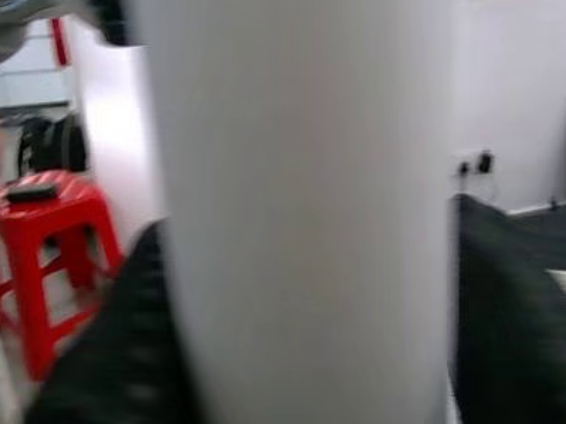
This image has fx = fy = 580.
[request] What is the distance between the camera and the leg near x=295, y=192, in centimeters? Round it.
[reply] Estimated at 5 cm.
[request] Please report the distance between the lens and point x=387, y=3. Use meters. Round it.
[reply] Roughly 0.05 m.
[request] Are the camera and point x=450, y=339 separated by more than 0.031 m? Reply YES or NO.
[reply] YES
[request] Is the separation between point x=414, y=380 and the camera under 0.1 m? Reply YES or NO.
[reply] YES
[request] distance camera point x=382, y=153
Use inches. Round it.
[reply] 2 in from the camera.
